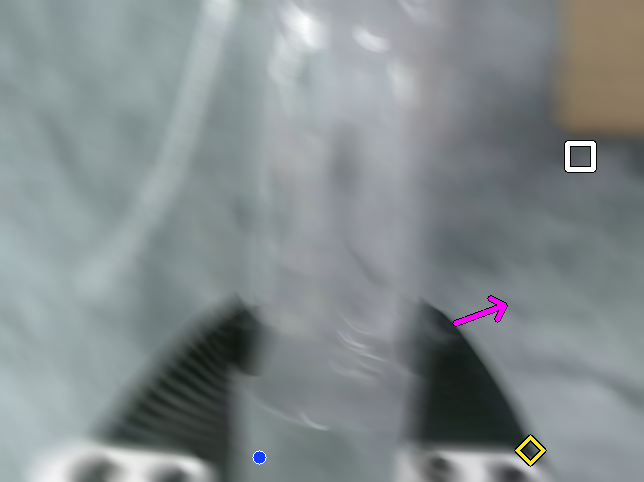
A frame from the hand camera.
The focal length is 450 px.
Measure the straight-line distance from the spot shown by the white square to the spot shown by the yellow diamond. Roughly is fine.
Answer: ~9 cm
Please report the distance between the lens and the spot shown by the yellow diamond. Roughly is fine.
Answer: ~8 cm
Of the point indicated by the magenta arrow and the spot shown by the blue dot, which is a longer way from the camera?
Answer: The spot shown by the blue dot
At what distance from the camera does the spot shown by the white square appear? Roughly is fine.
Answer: ~13 cm
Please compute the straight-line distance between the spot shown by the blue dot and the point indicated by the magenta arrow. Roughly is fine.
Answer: ~11 cm
